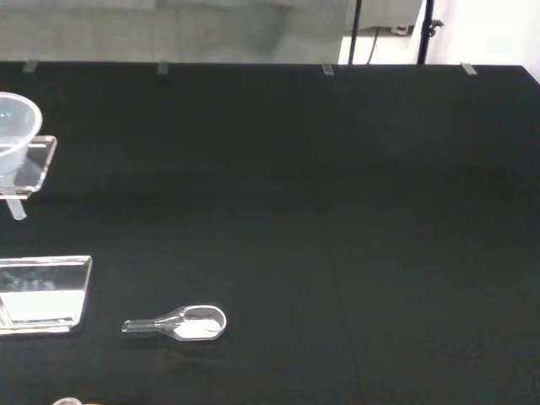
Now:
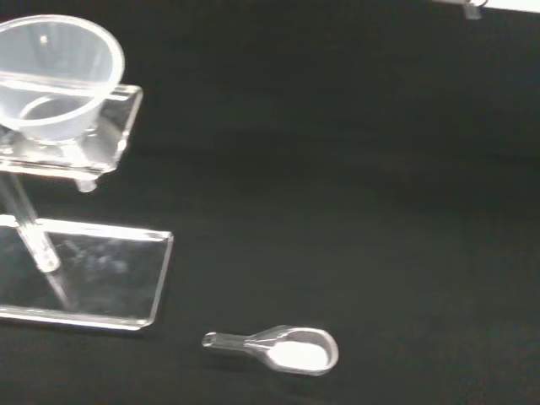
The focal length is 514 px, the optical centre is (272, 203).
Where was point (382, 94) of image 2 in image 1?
[255, 138]
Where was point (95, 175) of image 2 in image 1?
[24, 196]
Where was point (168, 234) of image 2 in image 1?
[88, 258]
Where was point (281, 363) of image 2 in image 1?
[183, 335]
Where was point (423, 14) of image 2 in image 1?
[285, 77]
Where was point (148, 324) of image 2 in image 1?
[75, 324]
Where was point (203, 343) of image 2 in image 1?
[122, 330]
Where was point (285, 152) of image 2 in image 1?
[180, 187]
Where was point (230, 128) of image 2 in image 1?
[134, 174]
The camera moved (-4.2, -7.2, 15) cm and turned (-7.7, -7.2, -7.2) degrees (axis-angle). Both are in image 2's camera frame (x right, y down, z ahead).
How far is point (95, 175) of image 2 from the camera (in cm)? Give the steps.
Same point in image 1: (24, 196)
Lens distortion: small
Corrected for the turn = (24, 196) rotated by (7.7, 7.2, 7.2) degrees = (103, 102)
Disparity in y = 102 - 175 = -73 px
Pixels from centre = 102 - 203 = -101 px
Depth = (focal length * move down - pixels from centre * move ahead) / disparity = (514 * (-7.2) - (-101) * 15) / (-73) = (-3700.8 - (-1515)) / (-73) = -2185.8 / (-73) = 29.9 cm
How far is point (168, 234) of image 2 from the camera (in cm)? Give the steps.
Same point in image 1: (88, 258)
Lens distortion: small
Corrected for the turn = (88, 258) rotated by (7.7, 7.2, 7.2) degrees = (157, 169)
Disparity in y = 169 - 234 = -65 px
Pixels from centre = 169 - 203 = -34 px
Depth = (focal length * move down - pixels from centre * move ahead) / disparity = (514 * (-7.2) - (-34) * 15) / (-65) = (-3700.8 - (-510)) / (-65) = -3190.8 / (-65) = 49.1 cm
